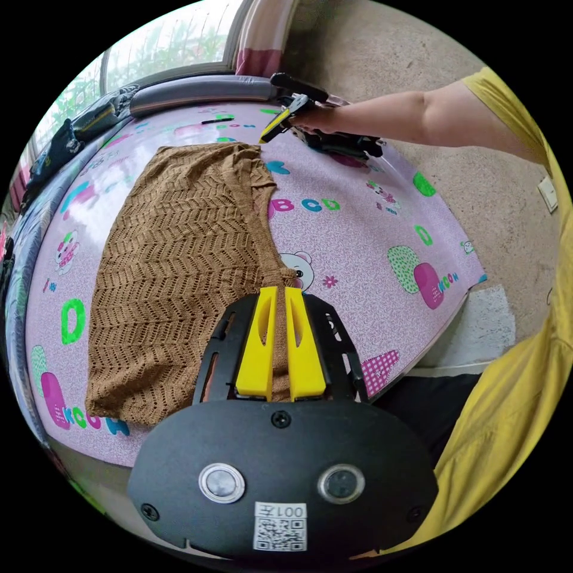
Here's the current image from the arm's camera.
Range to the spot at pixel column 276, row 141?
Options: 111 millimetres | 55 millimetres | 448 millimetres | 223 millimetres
448 millimetres
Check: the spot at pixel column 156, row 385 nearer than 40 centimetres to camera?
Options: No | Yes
Yes
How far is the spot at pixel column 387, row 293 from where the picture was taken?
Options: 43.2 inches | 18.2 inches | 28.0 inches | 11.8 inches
11.8 inches
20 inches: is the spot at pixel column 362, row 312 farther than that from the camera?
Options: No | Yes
No
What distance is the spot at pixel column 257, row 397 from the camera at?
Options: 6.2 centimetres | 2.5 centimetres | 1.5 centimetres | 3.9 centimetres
6.2 centimetres
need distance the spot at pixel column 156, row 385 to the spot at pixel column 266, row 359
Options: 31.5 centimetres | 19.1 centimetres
19.1 centimetres
